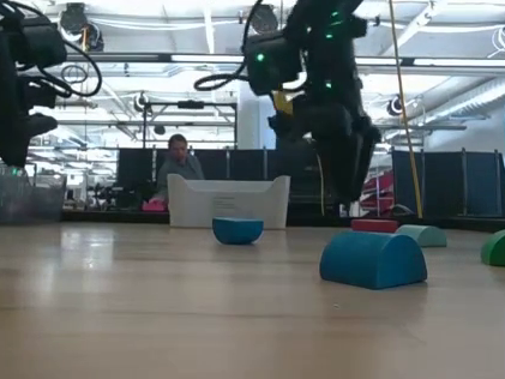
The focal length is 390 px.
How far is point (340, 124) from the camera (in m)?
0.382
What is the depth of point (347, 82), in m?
0.452
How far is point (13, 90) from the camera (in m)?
0.570
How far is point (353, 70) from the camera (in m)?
0.459
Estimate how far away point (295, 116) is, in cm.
40.7
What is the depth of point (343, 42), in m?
0.460
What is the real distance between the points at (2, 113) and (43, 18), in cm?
16.5
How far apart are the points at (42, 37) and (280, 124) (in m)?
0.385
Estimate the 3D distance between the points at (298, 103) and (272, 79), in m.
0.044
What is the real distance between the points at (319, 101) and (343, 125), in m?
0.090
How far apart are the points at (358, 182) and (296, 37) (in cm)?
19.4
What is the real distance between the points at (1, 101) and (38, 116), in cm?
6.6
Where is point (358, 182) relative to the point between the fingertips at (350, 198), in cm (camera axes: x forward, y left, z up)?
1.4, -1.4, 1.8
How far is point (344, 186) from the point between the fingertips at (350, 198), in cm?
3.0
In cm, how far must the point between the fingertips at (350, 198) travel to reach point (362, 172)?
3.9
